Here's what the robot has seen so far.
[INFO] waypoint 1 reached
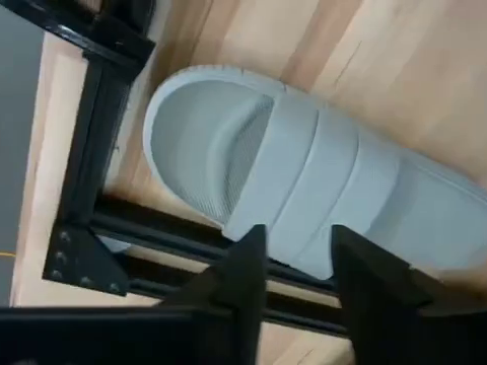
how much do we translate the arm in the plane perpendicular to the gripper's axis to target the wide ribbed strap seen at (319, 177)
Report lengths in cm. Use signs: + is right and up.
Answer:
(1.2, 0.2)
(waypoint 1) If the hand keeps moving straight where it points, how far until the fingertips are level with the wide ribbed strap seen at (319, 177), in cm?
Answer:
6.1
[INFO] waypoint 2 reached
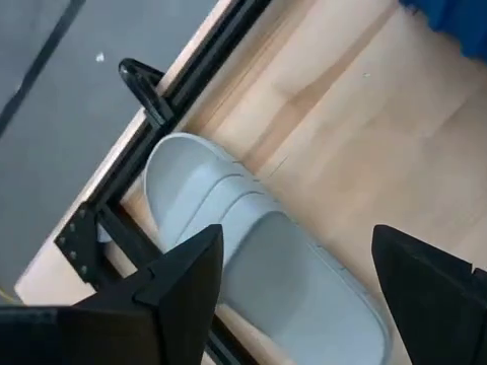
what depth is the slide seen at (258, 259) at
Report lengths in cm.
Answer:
27.9
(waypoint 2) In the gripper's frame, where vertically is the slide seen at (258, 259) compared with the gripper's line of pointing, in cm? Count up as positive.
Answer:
-9.8
